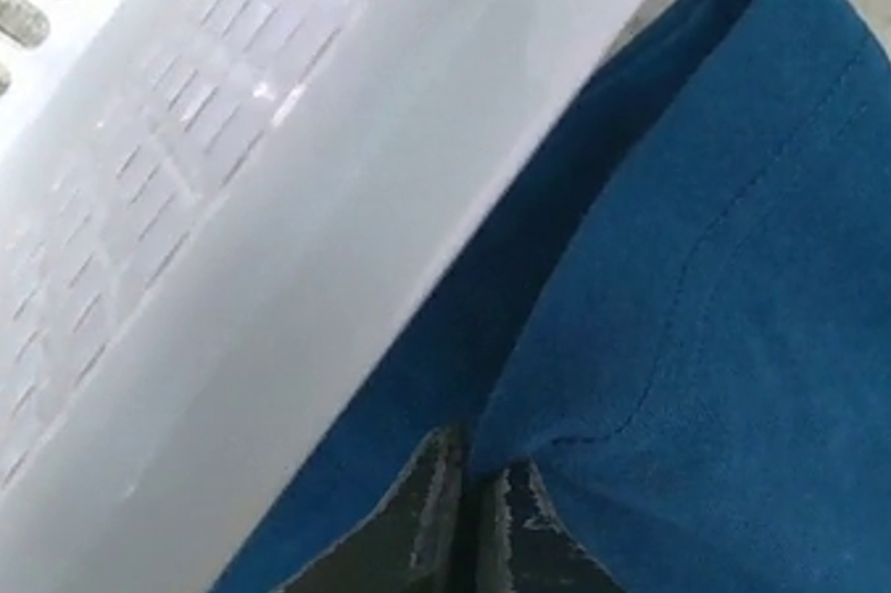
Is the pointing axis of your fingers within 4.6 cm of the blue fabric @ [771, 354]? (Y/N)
N.
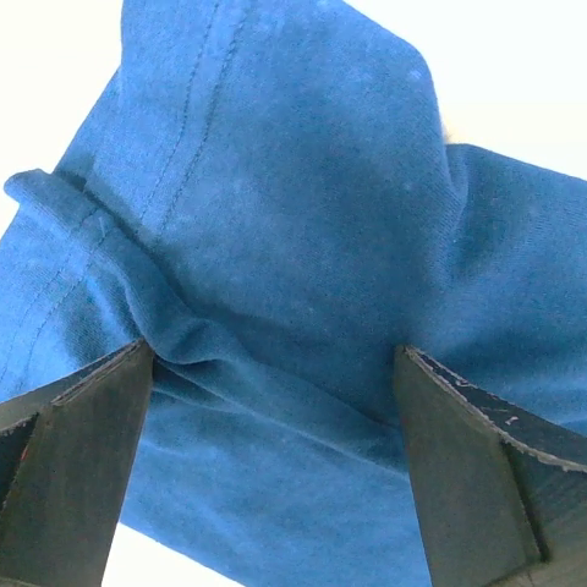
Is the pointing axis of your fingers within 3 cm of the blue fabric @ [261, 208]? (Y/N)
N.
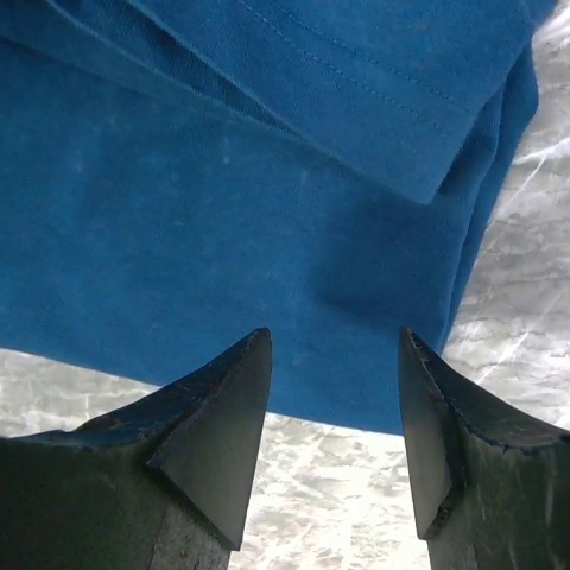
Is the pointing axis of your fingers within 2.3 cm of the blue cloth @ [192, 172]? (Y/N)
N.
